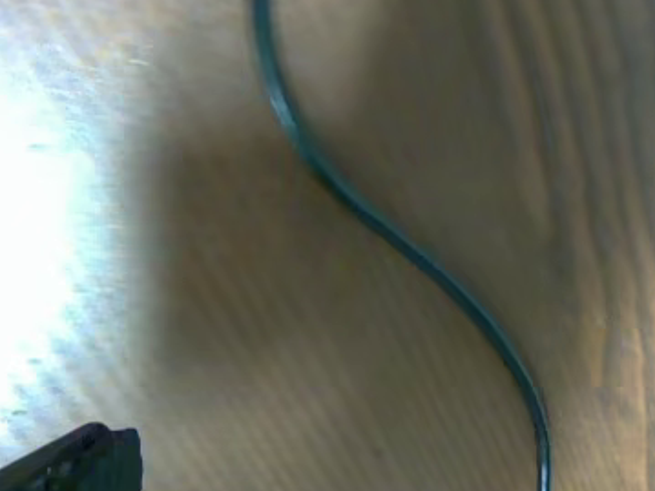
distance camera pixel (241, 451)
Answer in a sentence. I'd estimate 16.6 cm.
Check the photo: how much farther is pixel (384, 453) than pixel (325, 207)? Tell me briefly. Roughly 2.5 cm.
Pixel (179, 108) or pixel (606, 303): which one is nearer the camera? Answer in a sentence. That's pixel (179, 108).
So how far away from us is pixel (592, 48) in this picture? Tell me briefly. 15.8 cm or so.
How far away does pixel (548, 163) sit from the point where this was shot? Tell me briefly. 16.4 cm or so.
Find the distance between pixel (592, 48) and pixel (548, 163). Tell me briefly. About 3.4 cm.
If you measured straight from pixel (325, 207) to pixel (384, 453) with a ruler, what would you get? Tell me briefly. Best guess: 7.8 cm.
